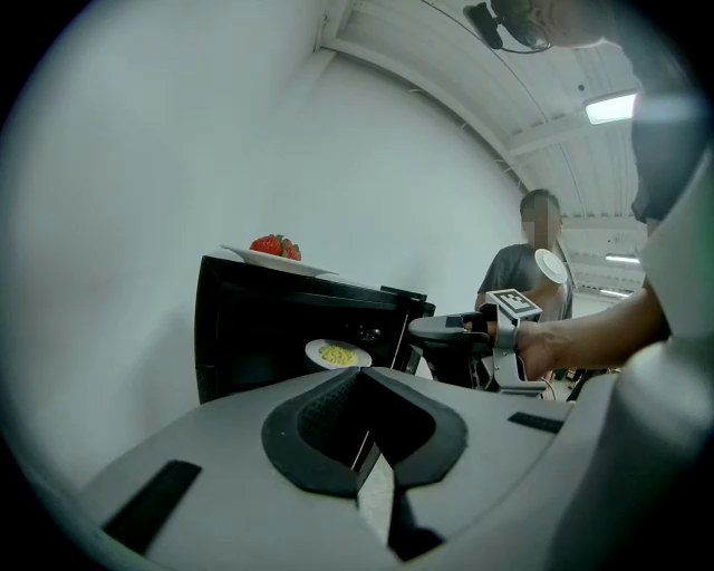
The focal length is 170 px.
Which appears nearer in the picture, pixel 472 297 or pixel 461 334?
pixel 461 334

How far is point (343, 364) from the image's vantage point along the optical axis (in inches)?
13.05

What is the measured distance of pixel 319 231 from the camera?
2.932ft

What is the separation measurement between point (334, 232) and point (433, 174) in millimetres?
885

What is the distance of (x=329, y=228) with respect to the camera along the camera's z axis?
908mm

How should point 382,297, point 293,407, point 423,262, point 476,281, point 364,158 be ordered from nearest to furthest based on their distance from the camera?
point 293,407 < point 382,297 < point 364,158 < point 423,262 < point 476,281

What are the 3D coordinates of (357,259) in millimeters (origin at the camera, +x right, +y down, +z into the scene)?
(-7, -147, 992)

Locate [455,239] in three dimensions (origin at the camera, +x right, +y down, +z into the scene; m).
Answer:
(0.778, -0.361, 1.221)

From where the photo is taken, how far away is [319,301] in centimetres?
21.9

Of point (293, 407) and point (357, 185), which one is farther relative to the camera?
point (357, 185)

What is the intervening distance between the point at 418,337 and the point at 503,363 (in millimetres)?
113

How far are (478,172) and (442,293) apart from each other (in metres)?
1.22

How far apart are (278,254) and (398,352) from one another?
337 mm

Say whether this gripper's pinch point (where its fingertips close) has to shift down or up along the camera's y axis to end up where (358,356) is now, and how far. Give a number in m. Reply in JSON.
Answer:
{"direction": "down", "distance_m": 0.118}

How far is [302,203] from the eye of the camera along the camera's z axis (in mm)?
837

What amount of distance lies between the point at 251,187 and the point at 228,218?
19.7cm

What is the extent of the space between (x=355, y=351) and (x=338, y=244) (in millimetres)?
679

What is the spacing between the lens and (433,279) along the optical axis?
1205 millimetres

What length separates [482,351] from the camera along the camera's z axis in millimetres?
191

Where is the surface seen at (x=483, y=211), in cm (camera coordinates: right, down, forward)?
(116.2, -67.9, 128.7)

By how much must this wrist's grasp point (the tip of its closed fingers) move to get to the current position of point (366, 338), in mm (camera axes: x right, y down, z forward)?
(10, 73, 268)

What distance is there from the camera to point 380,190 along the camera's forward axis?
0.96 metres

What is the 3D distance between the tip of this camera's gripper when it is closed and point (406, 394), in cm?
4.1

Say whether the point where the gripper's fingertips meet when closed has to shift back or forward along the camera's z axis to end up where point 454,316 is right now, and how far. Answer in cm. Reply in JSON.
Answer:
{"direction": "forward", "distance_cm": 10.3}

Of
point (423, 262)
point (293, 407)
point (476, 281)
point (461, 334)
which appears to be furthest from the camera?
point (476, 281)

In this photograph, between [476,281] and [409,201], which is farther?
[476,281]

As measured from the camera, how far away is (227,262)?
13.6 cm
